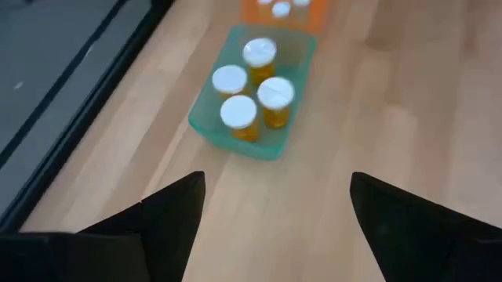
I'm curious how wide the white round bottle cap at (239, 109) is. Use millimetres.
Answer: 45 mm
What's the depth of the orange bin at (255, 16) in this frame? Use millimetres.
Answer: 392 mm
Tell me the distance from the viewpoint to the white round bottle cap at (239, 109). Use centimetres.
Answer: 31.6 cm
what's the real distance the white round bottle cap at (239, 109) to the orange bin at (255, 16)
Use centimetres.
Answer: 17.4 cm
